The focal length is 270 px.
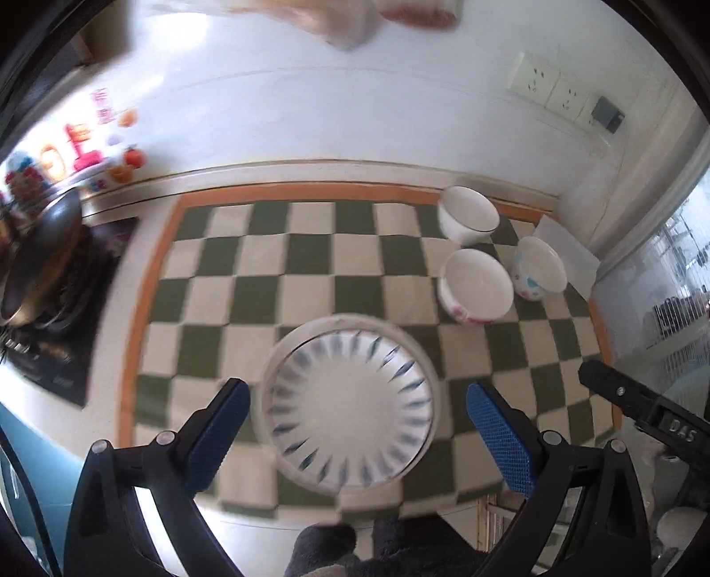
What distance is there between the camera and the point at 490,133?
0.397m

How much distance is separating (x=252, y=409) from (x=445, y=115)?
540 mm

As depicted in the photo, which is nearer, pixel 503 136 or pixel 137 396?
pixel 137 396

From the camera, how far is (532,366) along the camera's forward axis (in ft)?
1.172

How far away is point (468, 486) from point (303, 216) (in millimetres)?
485

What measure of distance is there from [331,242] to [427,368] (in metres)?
0.244

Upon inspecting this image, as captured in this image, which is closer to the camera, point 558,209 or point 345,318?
point 345,318

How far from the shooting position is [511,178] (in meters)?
0.493

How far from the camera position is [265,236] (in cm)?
42.1

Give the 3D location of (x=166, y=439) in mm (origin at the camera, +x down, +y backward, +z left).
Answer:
(44, -62, 60)

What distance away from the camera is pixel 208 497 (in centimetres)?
23.4

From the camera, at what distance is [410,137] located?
1.384 ft

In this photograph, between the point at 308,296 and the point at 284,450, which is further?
the point at 308,296

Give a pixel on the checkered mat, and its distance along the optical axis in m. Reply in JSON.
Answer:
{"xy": [310, 266], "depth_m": 0.401}

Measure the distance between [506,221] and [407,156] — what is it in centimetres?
24.9

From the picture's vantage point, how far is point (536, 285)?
35.8 centimetres

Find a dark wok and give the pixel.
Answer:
(49,249)

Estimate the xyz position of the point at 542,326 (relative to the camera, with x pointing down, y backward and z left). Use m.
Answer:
(0.047, -0.393, -0.324)

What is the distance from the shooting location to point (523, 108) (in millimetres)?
331
